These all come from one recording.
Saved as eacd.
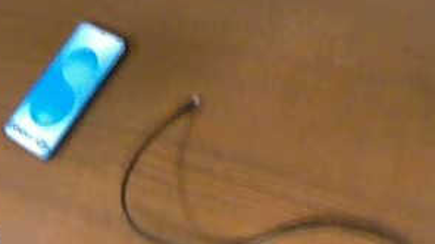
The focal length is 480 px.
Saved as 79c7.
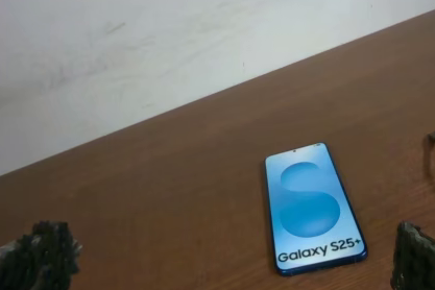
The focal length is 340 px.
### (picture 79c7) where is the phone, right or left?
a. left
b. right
b

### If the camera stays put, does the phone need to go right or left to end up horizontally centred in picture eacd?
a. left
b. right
b

